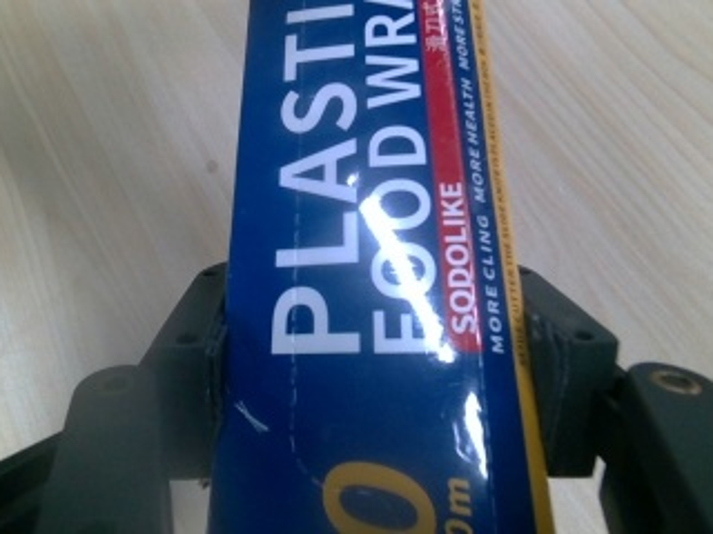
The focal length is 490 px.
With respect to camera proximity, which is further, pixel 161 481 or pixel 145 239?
pixel 145 239

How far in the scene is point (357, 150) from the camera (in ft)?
0.237

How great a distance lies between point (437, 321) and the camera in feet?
0.210

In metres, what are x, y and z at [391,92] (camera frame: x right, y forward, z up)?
(0.005, 0.076, 0.027)

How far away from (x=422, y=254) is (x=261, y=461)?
0.034 m

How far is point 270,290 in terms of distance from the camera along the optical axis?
0.067m

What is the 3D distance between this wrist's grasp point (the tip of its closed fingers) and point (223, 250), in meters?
0.120

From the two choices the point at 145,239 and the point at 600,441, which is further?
the point at 145,239

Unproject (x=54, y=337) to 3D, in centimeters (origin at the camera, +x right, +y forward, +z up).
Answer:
(-13.5, 20.6, -3.1)

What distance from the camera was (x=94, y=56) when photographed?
0.249 metres

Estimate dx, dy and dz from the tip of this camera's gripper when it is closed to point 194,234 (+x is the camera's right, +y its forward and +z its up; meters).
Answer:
(-0.074, 0.106, 0.021)

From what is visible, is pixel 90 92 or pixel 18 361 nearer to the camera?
pixel 18 361

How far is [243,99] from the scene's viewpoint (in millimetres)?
78

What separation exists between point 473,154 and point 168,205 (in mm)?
185

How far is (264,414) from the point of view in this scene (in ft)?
0.205

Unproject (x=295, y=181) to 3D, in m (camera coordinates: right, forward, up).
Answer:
(-0.009, 0.071, 0.013)

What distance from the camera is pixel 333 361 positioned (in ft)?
0.208

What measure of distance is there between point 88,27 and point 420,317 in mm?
283

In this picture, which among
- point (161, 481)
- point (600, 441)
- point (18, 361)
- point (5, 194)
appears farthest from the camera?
point (5, 194)

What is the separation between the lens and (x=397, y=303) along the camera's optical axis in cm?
6.5

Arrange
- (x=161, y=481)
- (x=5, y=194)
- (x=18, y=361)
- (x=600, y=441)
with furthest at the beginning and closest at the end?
(x=5, y=194) > (x=18, y=361) > (x=600, y=441) > (x=161, y=481)

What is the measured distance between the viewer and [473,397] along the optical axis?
0.062 metres

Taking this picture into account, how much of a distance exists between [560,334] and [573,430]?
0.014 m

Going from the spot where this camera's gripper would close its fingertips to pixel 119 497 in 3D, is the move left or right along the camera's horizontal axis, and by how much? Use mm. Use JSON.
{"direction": "left", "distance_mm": 23}

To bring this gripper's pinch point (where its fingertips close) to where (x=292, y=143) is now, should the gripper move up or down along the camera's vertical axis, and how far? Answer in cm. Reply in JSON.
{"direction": "up", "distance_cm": 2.5}

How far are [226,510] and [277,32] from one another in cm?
7.5

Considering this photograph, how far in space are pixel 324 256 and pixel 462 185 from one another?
2.2 centimetres
